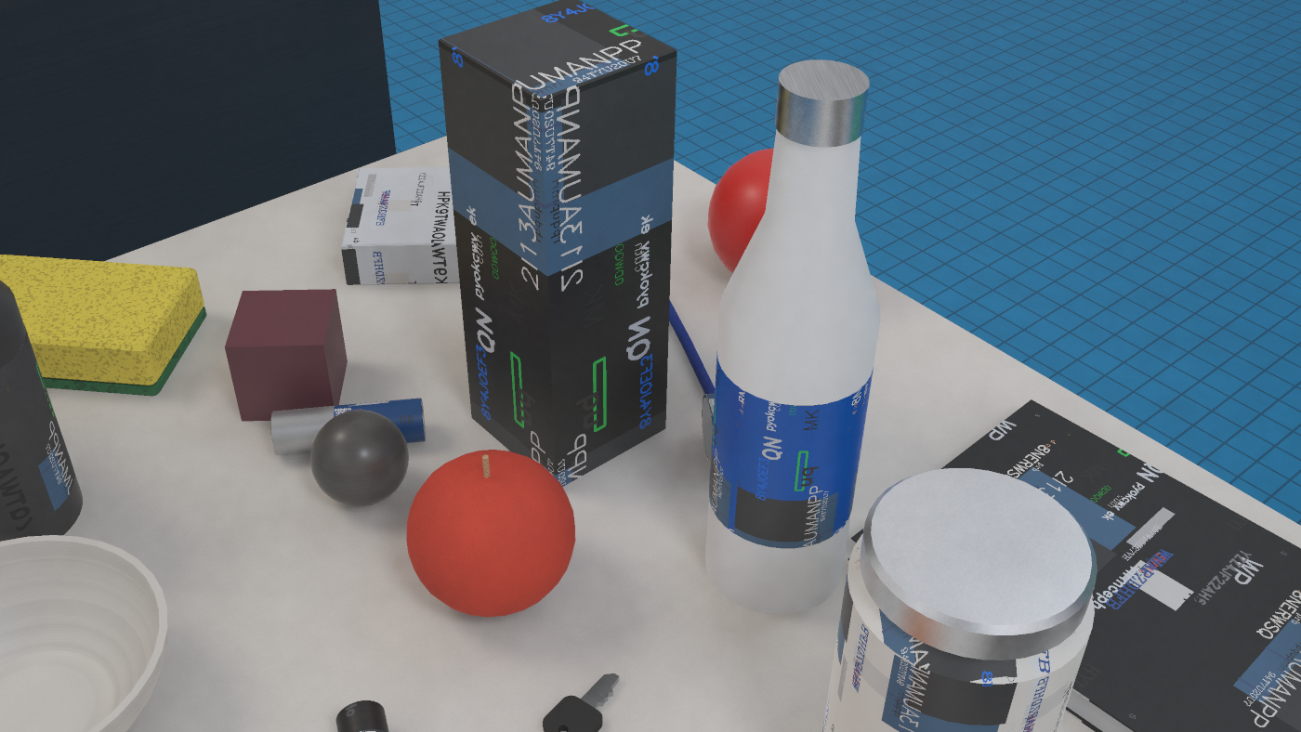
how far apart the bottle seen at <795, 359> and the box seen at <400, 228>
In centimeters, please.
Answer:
around 33.5 cm
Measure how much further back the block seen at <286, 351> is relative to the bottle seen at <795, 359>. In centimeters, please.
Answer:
around 15.1 cm
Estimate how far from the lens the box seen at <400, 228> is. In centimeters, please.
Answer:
around 74.5 cm
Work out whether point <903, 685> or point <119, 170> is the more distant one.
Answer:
point <119, 170>
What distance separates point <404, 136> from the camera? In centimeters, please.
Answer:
around 225.9 cm
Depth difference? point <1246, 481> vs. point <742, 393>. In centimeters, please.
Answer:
around 112.0 cm
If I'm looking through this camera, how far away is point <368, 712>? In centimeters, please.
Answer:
around 50.0 cm
